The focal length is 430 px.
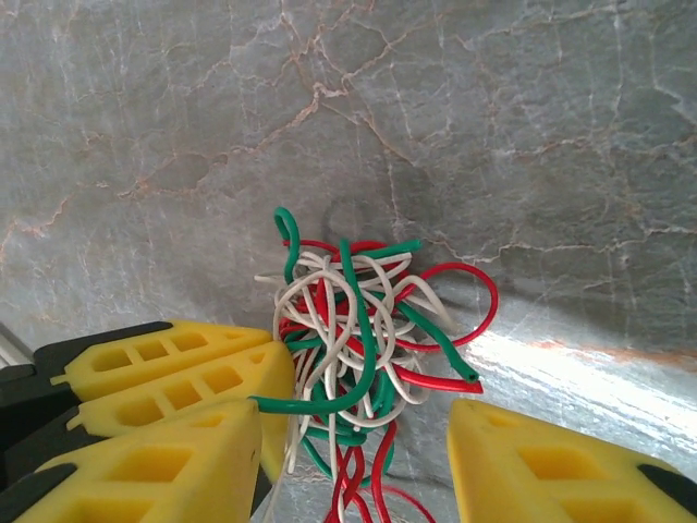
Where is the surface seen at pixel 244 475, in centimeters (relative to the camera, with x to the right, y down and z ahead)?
(-2.1, 4.2, 8.2)

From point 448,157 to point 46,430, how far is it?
124 millimetres

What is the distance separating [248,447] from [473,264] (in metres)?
0.079

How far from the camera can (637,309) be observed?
0.105 m

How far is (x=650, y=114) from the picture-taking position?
0.312 feet

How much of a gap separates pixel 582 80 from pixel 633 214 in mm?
34

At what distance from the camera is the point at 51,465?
64mm

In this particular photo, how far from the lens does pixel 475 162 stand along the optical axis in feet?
0.393

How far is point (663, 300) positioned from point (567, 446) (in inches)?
2.15

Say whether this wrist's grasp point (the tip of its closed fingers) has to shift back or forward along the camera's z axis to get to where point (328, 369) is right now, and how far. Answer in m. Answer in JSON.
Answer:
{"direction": "forward", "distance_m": 0.035}

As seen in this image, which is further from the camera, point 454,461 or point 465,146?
point 465,146

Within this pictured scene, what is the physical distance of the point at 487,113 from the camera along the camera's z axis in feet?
0.377

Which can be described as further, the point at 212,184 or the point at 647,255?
the point at 212,184

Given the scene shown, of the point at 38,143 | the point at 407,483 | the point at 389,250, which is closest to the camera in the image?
the point at 389,250

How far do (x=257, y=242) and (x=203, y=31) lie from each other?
0.287 feet

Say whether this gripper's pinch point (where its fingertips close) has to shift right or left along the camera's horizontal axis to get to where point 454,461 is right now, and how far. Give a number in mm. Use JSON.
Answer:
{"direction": "right", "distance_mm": 21}

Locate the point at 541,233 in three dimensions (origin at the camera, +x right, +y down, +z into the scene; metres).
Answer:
(0.051, -0.006, 0.114)

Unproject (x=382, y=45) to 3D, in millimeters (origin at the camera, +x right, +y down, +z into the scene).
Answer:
(9, -64, 128)

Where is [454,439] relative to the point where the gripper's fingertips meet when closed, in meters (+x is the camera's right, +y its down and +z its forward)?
(0.021, 0.003, -0.005)

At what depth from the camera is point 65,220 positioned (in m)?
0.280

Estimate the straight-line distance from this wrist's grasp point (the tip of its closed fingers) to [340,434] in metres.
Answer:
0.064

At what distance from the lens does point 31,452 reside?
0.310 feet

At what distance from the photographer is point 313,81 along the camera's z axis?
145 millimetres

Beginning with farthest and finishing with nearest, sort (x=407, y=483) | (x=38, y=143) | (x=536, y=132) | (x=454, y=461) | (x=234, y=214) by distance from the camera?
(x=38, y=143)
(x=234, y=214)
(x=407, y=483)
(x=536, y=132)
(x=454, y=461)

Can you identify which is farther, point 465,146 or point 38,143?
point 38,143

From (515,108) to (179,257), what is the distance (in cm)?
17.0

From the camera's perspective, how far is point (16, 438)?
0.105m
